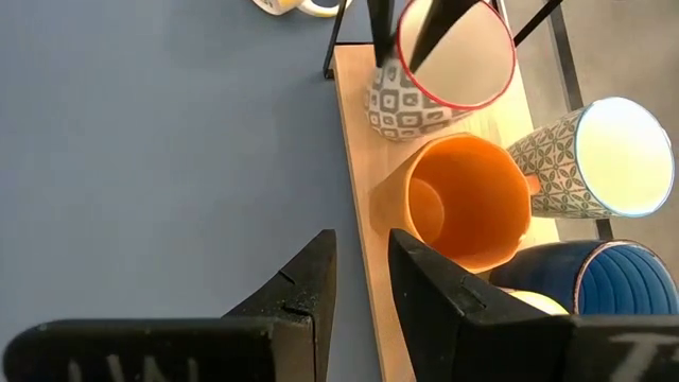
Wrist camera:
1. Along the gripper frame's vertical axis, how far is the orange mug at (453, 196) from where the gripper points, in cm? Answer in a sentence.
The up/down move of the end effector in its own frame that lines it up with the orange mug at (453, 196) is 5.1 cm down.
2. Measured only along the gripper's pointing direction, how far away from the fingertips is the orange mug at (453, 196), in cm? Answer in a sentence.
Moving straight along its axis, the tool tip reaches the level of the orange mug at (453, 196) after 17.5 cm.
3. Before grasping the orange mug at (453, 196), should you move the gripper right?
yes
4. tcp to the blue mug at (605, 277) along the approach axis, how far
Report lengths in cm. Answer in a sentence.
Only counting the approach direction, the blue mug at (605, 277) is forward of the fingertip plane by 11.7 cm.
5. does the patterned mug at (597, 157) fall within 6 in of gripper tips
no
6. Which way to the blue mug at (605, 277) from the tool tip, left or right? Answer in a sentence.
To line up with the blue mug at (605, 277), the gripper must shift right.
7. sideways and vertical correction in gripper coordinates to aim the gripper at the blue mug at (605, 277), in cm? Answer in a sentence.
To center the blue mug at (605, 277) on the tool axis, the gripper moves 18.4 cm right and 9.1 cm down.
